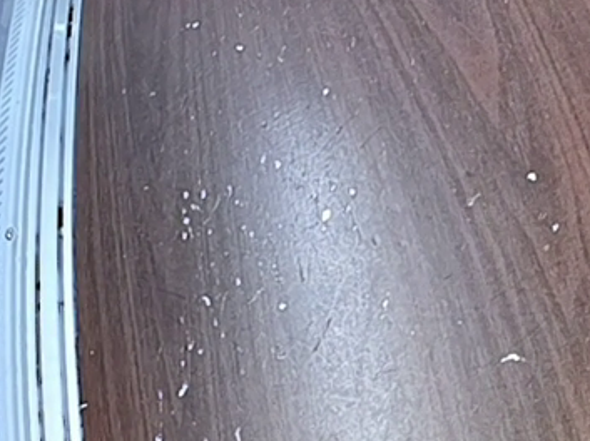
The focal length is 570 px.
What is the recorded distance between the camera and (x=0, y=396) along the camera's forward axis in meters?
0.361

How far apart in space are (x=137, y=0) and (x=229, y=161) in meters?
0.186

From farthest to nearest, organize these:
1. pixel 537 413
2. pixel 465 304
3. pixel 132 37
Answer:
pixel 132 37
pixel 465 304
pixel 537 413

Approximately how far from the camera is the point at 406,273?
0.221 metres

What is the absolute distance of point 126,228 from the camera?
0.327 metres

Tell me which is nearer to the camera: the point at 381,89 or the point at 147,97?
the point at 381,89

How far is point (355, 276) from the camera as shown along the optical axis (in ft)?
0.765

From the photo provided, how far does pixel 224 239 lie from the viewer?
0.279 m

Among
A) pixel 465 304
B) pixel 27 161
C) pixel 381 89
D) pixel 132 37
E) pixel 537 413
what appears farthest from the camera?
pixel 27 161

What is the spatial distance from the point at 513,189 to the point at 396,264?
0.180ft

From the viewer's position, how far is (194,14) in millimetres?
343

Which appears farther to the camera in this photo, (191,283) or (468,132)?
(191,283)

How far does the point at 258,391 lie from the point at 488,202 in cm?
12.8

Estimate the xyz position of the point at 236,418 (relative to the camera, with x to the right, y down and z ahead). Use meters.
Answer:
(-0.026, 0.091, 0.248)

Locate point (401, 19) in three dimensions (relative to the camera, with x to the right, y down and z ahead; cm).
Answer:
(5.1, -9.3, 25.1)

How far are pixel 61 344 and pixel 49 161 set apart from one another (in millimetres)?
146

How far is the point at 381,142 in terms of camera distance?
0.242 m

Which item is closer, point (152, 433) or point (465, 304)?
point (465, 304)

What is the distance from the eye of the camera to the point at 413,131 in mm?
234

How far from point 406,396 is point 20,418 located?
10.77 inches

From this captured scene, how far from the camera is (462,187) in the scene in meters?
0.216

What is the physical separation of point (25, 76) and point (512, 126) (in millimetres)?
429

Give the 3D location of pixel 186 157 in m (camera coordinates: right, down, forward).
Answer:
(-0.060, -0.035, 0.311)
